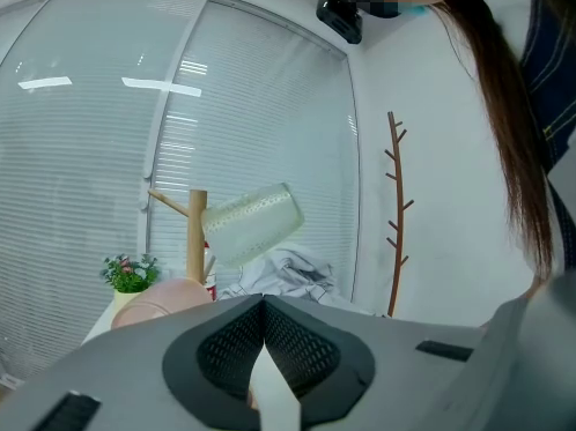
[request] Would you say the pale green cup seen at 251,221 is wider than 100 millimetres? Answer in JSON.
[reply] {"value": false}
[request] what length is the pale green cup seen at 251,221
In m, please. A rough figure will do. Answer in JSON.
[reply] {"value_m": 0.10}
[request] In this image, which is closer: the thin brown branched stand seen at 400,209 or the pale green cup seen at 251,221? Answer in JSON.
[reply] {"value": "pale green cup"}
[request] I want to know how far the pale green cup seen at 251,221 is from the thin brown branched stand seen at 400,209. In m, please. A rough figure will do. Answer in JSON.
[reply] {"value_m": 0.99}
